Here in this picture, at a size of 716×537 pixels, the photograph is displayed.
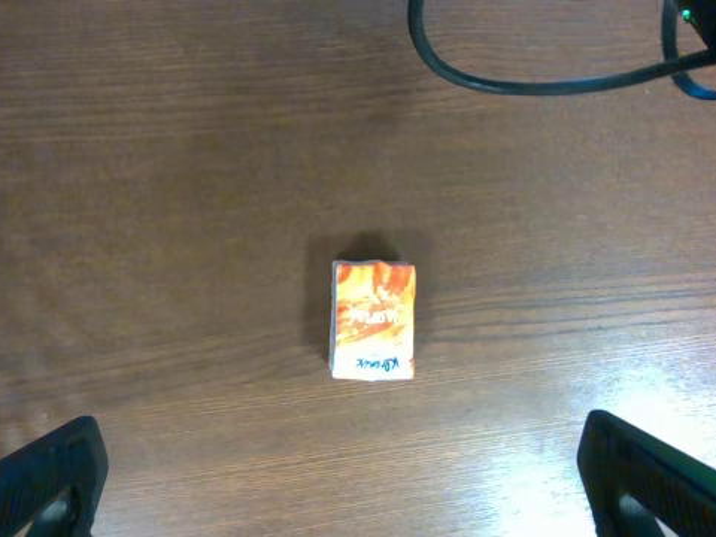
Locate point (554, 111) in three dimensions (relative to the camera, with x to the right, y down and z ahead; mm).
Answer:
(140, -113, 349)

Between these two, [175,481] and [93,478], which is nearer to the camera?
[93,478]

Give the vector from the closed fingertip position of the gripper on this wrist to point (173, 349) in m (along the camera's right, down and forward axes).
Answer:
(-0.121, 0.021, 0.229)

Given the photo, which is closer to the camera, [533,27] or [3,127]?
[3,127]

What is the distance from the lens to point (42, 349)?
0.313m

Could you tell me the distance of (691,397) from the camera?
0.372m

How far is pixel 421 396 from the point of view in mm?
346

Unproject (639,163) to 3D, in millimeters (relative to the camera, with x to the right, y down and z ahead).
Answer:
(207, -77, 359)

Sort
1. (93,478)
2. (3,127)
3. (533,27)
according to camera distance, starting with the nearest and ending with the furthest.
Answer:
(93,478) < (3,127) < (533,27)

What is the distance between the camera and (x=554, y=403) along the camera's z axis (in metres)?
0.358

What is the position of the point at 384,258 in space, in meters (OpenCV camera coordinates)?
(0.018, -0.007, 0.339)

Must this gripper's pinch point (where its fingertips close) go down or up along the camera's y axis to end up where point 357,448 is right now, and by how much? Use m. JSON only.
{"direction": "down", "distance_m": 0.093}

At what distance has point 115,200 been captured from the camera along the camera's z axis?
315 mm

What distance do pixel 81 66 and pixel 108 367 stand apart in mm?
199

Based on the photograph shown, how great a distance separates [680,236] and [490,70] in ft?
0.622

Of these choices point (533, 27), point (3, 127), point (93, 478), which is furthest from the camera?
point (533, 27)

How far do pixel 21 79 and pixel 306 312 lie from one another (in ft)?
0.784

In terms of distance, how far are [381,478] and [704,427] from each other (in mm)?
253

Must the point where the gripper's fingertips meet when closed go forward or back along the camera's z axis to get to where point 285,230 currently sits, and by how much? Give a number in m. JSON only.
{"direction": "forward", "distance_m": 0.235}

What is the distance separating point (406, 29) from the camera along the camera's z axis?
33.4 centimetres

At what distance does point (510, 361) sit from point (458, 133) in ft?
0.550

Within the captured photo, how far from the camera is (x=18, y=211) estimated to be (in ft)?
1.011

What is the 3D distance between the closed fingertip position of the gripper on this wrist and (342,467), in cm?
26.8

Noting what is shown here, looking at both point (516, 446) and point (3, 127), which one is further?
point (516, 446)

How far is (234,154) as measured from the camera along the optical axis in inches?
12.74

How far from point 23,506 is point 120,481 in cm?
29.6

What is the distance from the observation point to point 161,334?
1.057ft
